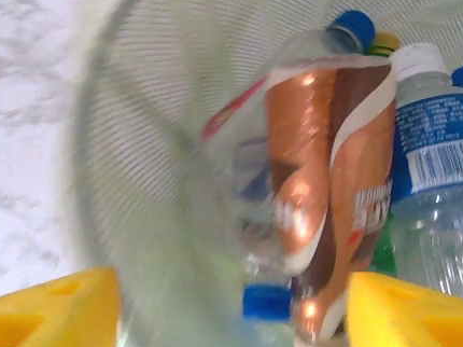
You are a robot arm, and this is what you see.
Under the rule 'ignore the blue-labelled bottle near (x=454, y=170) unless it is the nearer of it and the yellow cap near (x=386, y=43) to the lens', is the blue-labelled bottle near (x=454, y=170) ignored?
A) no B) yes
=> A)
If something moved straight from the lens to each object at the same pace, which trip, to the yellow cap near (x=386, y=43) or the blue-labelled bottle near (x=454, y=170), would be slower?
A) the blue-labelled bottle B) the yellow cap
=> B)
